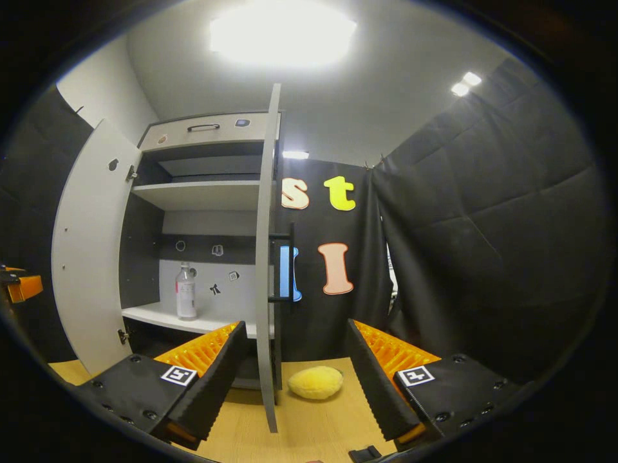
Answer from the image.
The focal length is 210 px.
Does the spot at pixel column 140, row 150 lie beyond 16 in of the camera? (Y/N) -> Y
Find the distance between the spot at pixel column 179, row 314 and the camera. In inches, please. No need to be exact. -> ~20 in
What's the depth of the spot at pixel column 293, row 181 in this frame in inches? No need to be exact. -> ~44 in
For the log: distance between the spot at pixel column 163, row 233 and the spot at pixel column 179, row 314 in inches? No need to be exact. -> ~18 in
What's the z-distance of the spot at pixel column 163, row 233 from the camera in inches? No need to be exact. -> ~29 in
